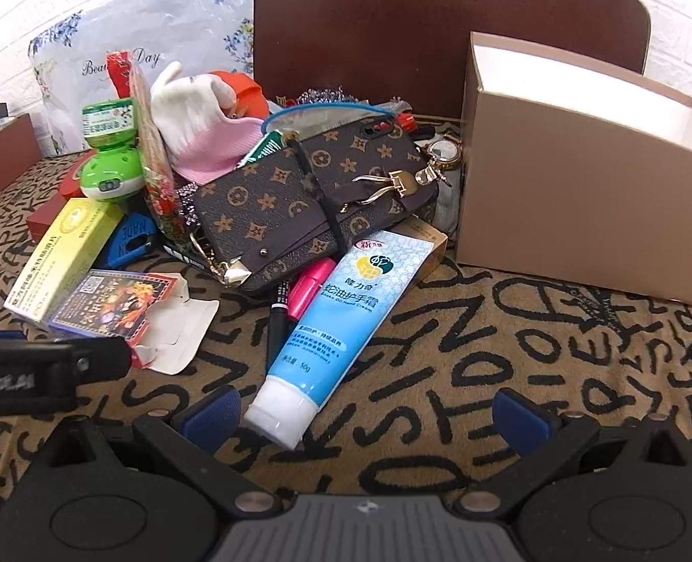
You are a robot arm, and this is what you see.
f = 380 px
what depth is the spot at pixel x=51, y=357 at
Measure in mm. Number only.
86
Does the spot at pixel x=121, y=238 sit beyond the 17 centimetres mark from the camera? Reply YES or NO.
YES
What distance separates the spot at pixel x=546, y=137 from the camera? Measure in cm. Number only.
17.2
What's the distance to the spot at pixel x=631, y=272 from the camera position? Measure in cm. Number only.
21.7
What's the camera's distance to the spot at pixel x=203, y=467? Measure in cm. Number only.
6.4
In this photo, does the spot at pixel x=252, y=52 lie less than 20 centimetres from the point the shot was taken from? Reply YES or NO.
NO
